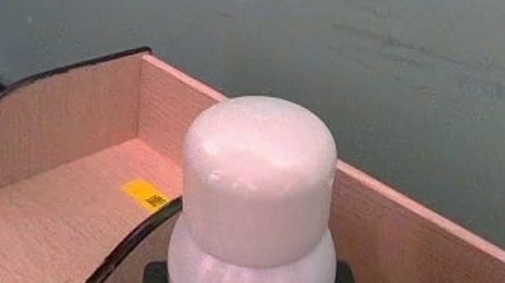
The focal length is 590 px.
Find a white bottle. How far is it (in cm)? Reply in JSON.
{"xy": [251, 258], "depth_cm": 12.5}
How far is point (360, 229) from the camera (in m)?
0.245
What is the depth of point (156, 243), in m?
0.218
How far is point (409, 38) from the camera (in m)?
0.304
